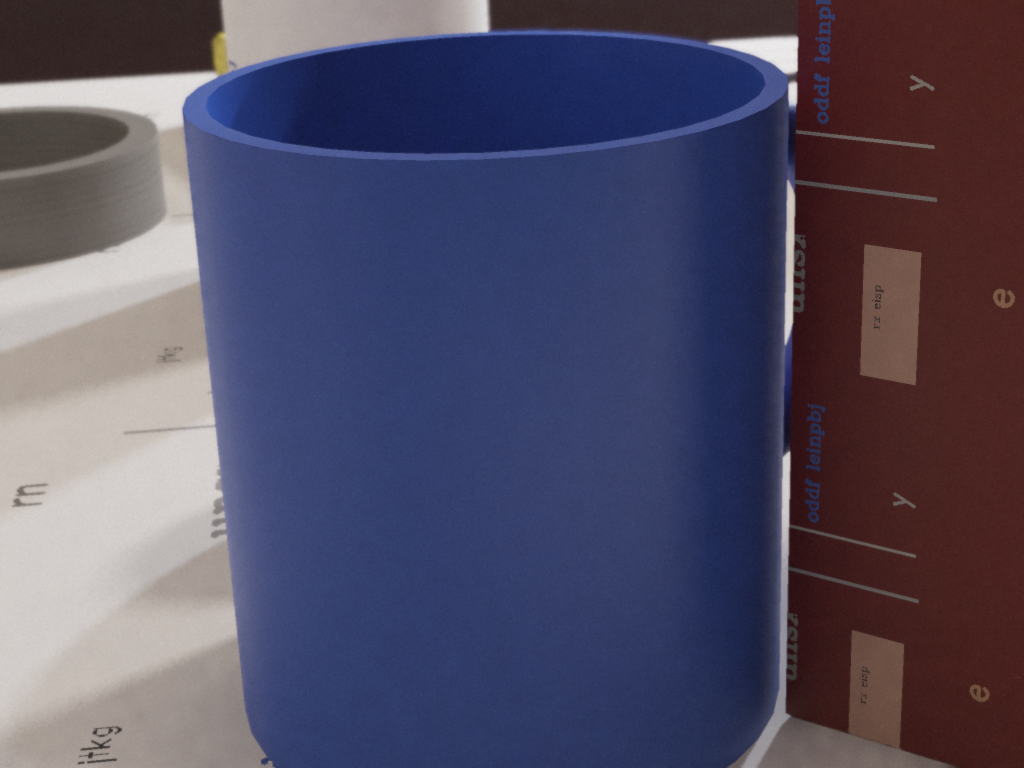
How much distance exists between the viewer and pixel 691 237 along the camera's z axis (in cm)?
21.5

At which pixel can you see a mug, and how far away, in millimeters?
(500,395), 213 millimeters

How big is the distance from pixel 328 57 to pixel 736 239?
7.7 centimetres

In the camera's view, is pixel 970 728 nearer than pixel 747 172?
No

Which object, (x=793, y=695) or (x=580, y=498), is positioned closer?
(x=580, y=498)

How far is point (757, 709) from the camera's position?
25.1 centimetres

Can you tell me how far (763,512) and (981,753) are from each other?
4.3 centimetres

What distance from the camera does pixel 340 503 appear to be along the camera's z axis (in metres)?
0.223

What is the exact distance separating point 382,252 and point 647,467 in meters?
0.042

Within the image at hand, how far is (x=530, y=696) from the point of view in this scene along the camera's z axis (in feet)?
0.747

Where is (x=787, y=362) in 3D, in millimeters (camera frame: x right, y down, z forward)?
(45, -4, 297)

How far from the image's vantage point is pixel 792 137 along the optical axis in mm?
275

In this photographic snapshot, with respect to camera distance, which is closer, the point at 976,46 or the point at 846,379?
the point at 976,46

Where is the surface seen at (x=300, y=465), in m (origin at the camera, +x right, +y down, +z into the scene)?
(-0.026, 0.010, 0.225)

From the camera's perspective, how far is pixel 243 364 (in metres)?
0.228

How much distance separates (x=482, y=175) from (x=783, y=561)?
12.3 centimetres

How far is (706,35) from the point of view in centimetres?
100.9

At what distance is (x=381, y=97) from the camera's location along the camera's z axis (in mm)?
273
